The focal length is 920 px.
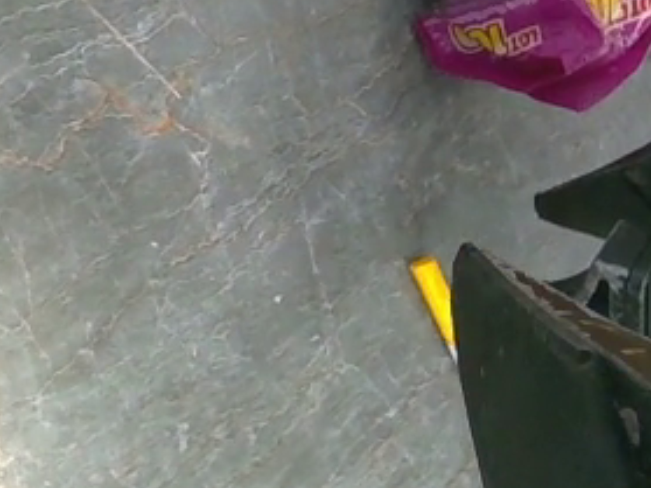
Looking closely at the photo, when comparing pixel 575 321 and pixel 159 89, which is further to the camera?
pixel 159 89

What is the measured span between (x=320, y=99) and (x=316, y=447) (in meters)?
0.15

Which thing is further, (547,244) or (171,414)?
(547,244)

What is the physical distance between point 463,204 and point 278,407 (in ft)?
0.46

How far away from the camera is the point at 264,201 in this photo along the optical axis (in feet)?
1.23

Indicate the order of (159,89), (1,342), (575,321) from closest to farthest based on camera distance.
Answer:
(575,321) < (1,342) < (159,89)

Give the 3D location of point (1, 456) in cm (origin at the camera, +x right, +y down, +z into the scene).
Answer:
(-10.9, 7.2, 30.4)

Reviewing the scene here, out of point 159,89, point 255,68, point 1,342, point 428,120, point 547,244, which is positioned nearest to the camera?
point 1,342

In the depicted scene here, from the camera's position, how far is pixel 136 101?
335mm

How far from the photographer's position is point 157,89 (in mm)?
340

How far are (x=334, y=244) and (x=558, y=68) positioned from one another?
0.394 ft

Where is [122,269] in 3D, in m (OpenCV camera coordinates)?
(-0.075, 0.010, 0.332)

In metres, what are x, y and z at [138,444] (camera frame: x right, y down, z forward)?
(-0.069, 0.074, 0.339)

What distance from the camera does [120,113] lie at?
330 mm

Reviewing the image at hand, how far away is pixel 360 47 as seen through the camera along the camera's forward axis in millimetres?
408

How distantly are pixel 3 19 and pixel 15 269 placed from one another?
8.6 centimetres

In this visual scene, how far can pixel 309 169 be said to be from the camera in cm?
39.0

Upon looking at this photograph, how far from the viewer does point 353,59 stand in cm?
40.5

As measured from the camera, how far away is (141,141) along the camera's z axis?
0.34m

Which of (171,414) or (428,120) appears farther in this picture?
(428,120)

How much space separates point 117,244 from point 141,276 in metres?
0.02

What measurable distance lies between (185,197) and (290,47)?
8.2cm

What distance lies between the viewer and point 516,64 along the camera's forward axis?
1.367ft
